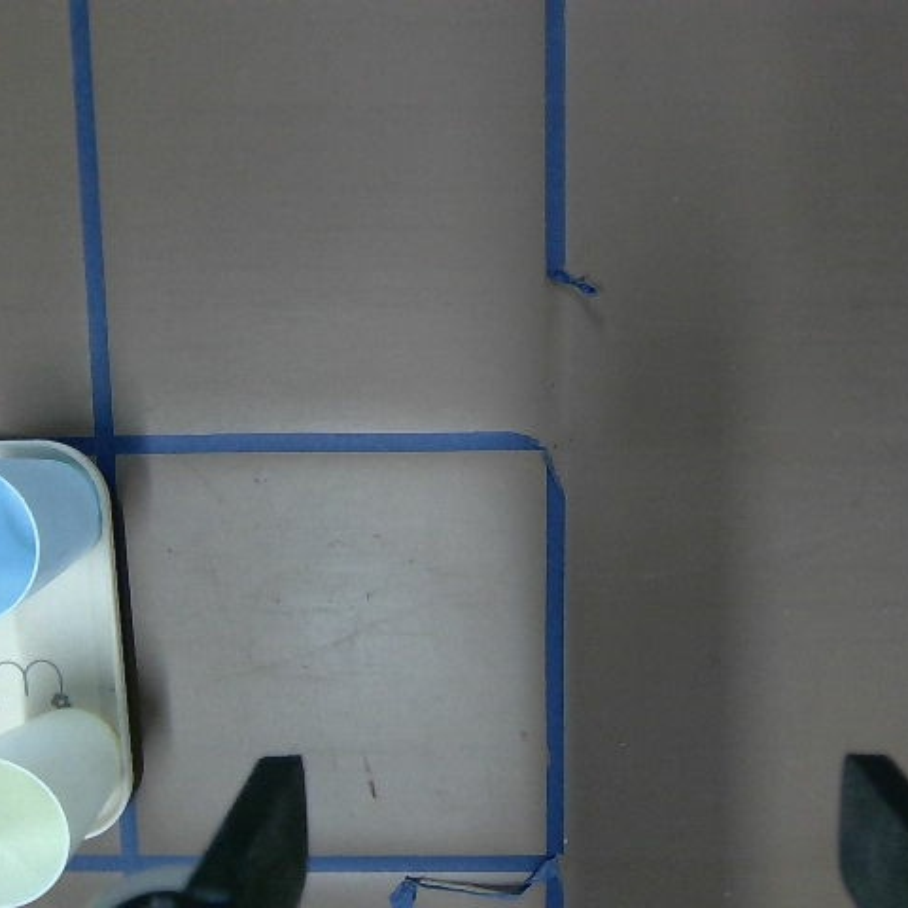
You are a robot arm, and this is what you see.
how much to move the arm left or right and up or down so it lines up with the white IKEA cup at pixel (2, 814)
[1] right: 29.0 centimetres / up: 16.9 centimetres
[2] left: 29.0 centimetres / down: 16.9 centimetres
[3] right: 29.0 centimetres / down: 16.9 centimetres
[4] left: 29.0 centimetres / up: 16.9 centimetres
2
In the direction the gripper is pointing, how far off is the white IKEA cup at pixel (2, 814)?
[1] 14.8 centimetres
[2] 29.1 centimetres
2
